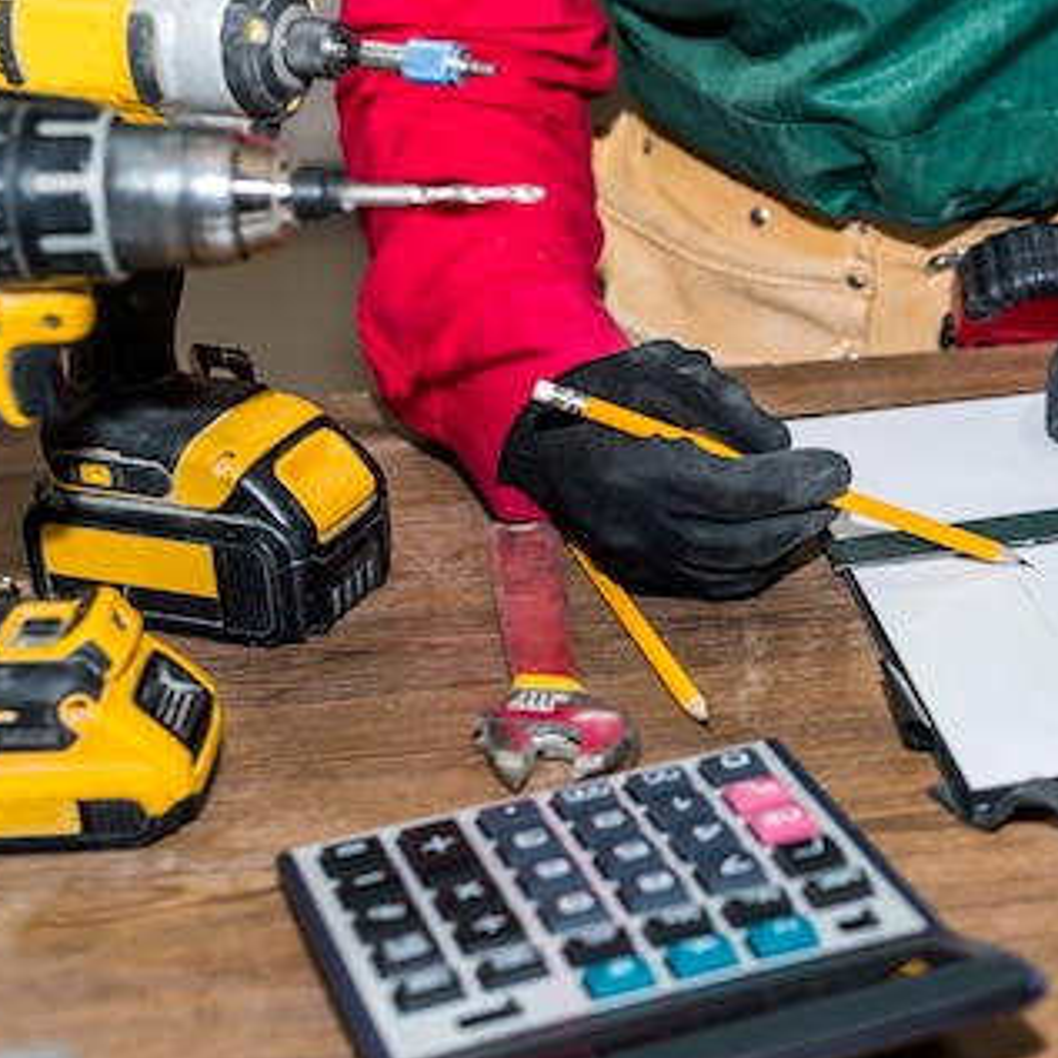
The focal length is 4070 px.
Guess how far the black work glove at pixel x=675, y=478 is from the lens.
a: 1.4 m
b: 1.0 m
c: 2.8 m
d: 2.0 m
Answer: a
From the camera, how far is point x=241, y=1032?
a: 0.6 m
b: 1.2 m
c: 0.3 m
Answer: b
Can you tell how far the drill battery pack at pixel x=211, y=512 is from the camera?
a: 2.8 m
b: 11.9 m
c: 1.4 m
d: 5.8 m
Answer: c
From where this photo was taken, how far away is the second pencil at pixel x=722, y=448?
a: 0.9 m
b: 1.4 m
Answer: b
